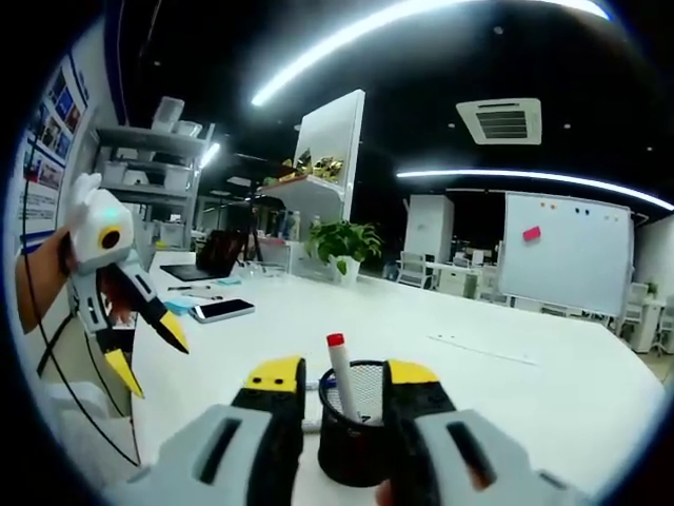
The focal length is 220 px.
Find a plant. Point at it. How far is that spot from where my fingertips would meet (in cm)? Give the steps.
Where the fingertips would meet: pixel (364, 344), depth: about 12.8 cm
Plant: pixel (335, 239), depth: about 100.2 cm
Ahead = object depth - fingertip depth = 100.2 - 12.8 = 87.4 cm
Right of the fingertips: about -6.1 cm
Down from the fingertips: about -11.8 cm
Distance = sqrt(ahead^2 + right^2 + down^2) = sqrt(87.4^2 + (-6.1)^2 + (-11.8)^2) = 88.4 cm
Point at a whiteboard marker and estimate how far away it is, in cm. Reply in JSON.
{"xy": [335, 339], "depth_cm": 16.1}
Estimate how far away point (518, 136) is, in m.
1.762
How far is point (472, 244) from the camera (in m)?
5.243
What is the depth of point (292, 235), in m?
1.265
